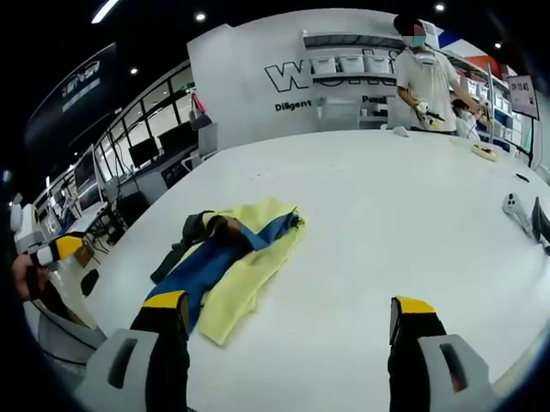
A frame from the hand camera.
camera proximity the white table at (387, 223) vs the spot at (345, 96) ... white table at (387, 223)
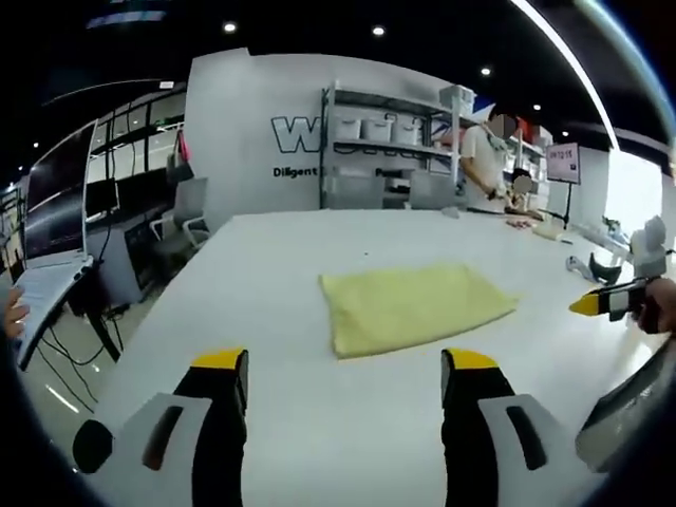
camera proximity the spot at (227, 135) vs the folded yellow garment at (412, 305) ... folded yellow garment at (412, 305)
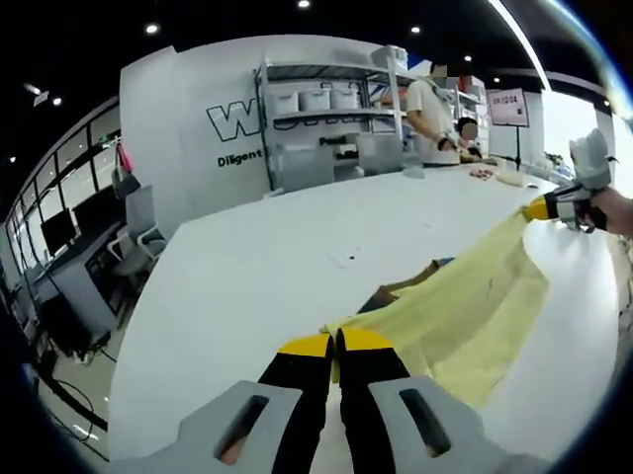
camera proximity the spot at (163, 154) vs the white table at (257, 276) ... white table at (257, 276)
